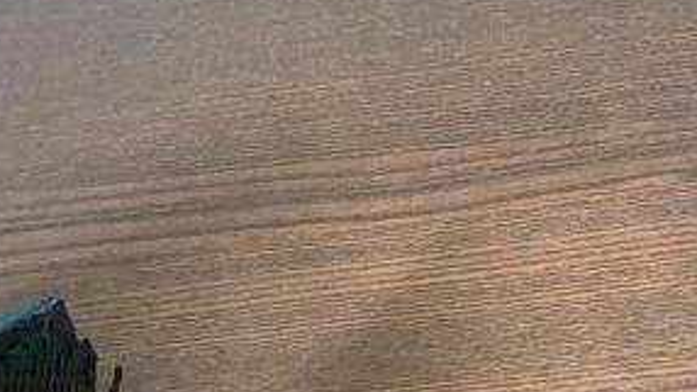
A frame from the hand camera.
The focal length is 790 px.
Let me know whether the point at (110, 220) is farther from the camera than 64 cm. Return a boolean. false
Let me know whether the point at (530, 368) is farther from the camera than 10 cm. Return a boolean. true
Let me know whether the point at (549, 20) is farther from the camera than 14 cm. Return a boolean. true
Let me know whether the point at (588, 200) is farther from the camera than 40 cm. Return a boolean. false
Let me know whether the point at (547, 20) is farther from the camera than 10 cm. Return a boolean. true
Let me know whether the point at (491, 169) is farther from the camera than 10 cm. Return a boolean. true
